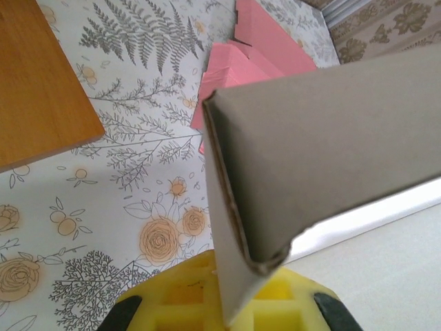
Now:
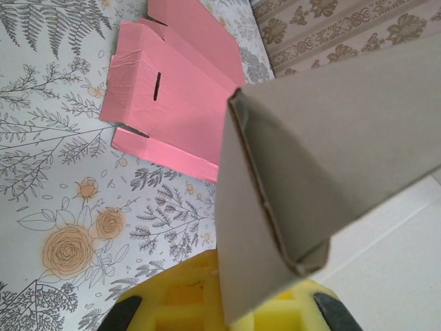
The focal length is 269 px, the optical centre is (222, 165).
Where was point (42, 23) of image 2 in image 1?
[152, 47]
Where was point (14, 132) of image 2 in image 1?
[127, 132]
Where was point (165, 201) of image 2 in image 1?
hidden
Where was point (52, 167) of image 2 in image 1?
[152, 165]
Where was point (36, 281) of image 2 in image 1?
[134, 262]
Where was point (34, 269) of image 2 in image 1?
[133, 252]
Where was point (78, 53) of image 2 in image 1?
[177, 70]
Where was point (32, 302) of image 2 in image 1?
[129, 280]
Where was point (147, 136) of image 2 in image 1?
hidden
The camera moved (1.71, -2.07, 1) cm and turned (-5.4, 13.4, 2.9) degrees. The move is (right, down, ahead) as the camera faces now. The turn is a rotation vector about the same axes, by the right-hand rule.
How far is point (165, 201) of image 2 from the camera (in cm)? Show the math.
Match in image 1: hidden, so can't triangulate
Depth ≈ 31.5 cm
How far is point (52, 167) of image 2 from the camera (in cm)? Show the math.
Match in image 1: (152, 165)
Lens distortion: small
Corrected for the turn = (152, 165) rotated by (5.4, -13.4, -2.9) degrees = (78, 144)
Parallax in x = 78 - 52 = 26 px
Pixels from centre = 78 - 222 = -144 px
Depth = (focal length * move right - pixels from centre * move ahead) / parallax = (269 * 1.71 - (-144) * 1) / 26 = (459.99 - (-144)) / 26 = 603.99 / 26 = 23.2 cm
